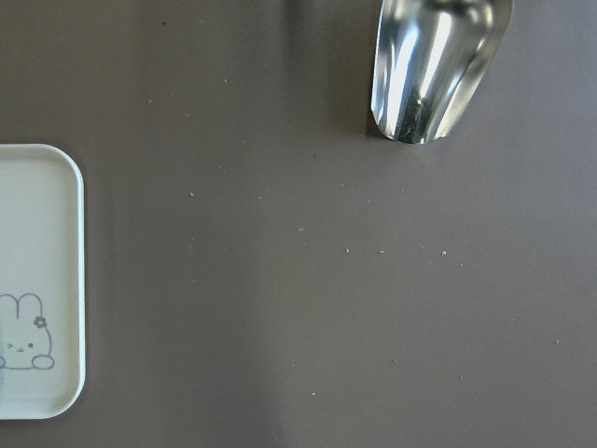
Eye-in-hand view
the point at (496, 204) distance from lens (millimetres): 364
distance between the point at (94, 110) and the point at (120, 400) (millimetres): 243
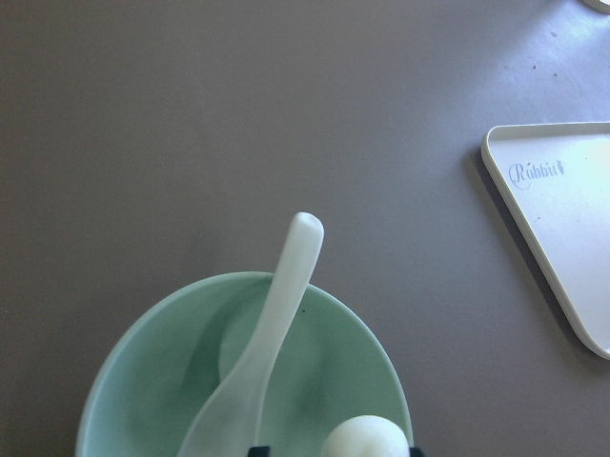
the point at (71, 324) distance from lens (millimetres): 210
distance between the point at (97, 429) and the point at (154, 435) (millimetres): 33
